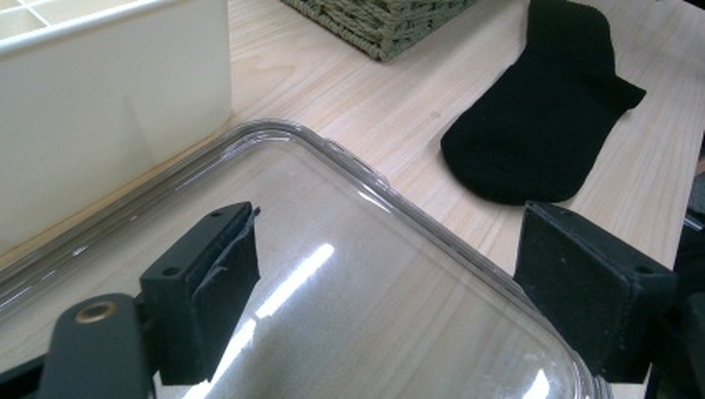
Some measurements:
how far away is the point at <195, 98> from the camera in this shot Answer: The camera is 156 mm from the point at <195, 98>.
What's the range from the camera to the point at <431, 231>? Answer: 173 mm.
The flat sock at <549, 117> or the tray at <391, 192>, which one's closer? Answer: The tray, I think.
